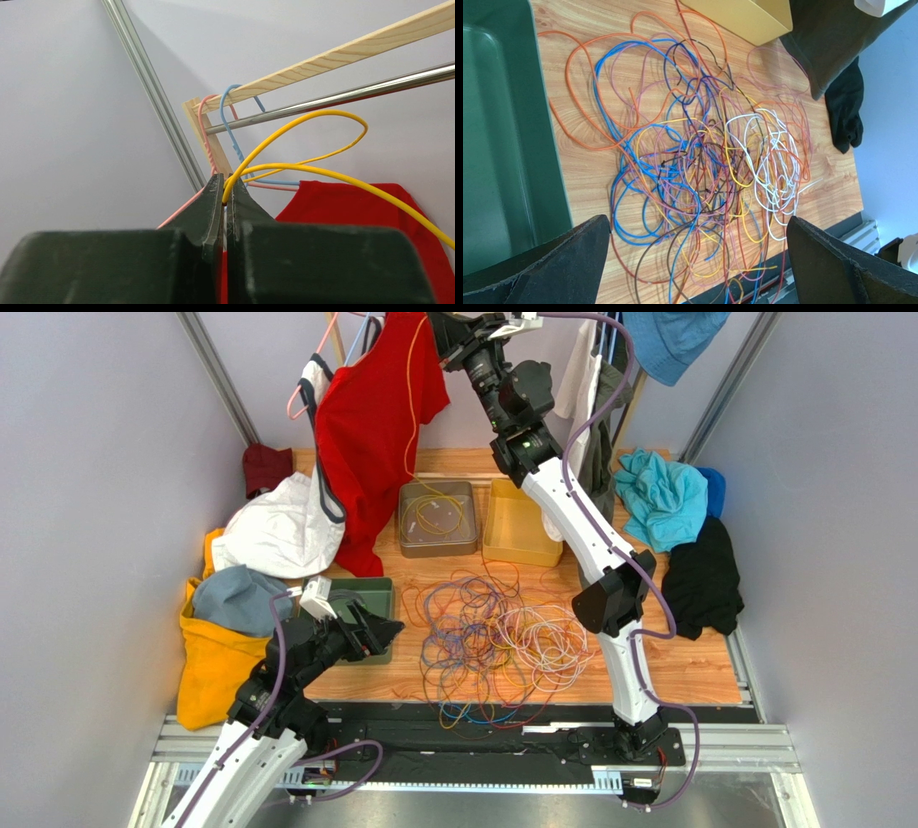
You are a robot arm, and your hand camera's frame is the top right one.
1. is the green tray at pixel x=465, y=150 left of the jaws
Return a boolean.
True
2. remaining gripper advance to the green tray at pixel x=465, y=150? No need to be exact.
About 7 centimetres
